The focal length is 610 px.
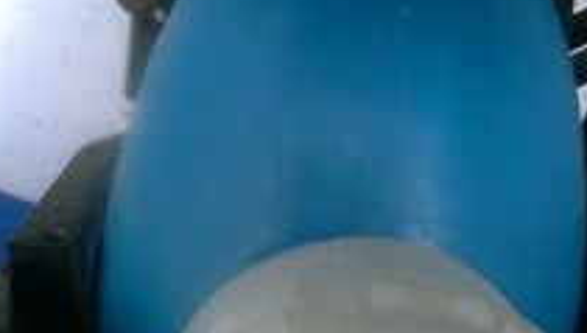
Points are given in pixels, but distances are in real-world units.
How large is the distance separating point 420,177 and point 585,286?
3.1cm

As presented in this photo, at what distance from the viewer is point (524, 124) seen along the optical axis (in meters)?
0.072

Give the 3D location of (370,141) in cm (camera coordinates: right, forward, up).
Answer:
(0.8, 6.5, 0.3)

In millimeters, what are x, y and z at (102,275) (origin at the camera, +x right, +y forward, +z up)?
(-24, 76, -14)

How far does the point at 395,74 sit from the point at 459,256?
0.068 feet

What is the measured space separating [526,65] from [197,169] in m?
0.041

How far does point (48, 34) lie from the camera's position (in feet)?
1.166

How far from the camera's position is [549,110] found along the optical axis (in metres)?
0.074

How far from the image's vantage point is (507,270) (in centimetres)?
6.9

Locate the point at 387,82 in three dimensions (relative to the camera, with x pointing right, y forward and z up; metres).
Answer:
(0.010, 0.066, 0.009)

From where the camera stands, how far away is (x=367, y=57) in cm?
6.7

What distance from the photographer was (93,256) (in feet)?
0.251

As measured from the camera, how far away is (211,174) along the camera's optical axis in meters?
0.067

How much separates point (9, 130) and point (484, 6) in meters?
0.360

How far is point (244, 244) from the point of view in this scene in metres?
0.066

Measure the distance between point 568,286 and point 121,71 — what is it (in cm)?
32.6

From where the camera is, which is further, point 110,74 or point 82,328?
point 110,74

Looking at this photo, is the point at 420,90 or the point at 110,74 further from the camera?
the point at 110,74

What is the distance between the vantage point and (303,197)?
6.5 cm
